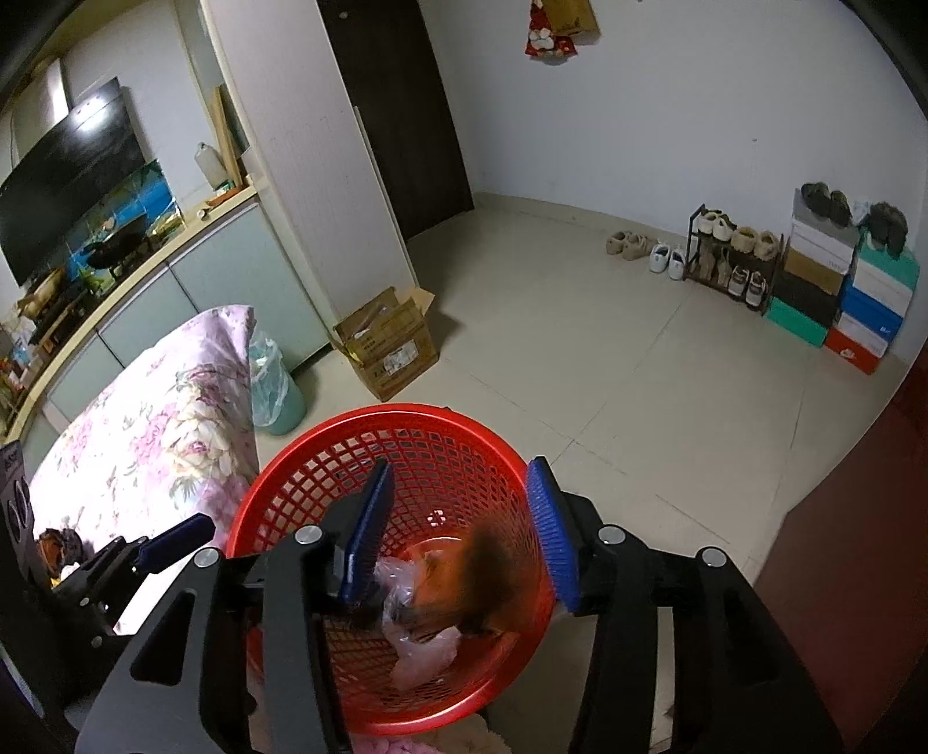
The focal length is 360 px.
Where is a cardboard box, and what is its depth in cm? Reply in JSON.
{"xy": [388, 344], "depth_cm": 108.8}
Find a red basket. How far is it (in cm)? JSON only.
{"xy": [456, 472], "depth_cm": 24.4}
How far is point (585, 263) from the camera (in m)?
1.482
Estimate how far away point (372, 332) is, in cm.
106.7
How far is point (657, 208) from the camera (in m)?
1.379
